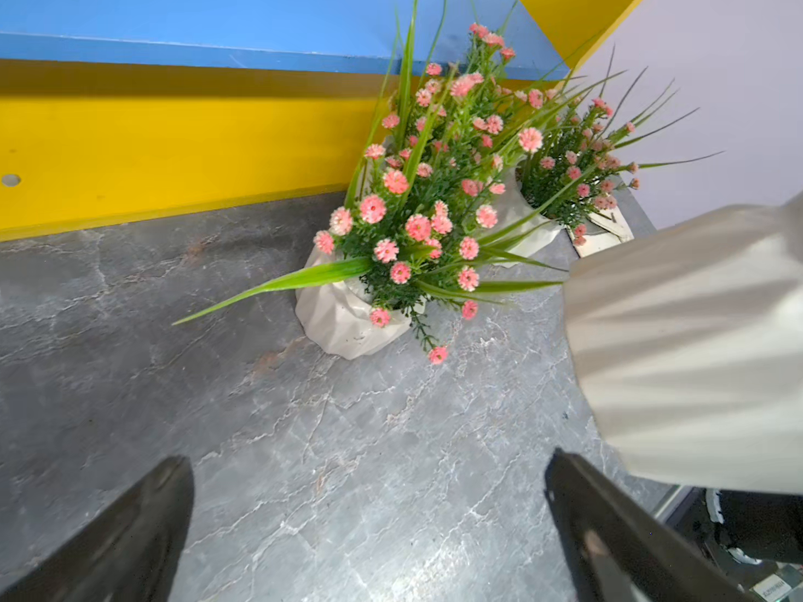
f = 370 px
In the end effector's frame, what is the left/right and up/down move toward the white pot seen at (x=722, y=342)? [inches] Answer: Right: 4.2 inches, then up: 0.8 inches.
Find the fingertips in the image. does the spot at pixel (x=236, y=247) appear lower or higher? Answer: Higher.
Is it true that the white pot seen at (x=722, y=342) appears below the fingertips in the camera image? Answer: No.
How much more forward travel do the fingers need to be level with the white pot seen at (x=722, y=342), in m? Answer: Approximately 0.025 meters.
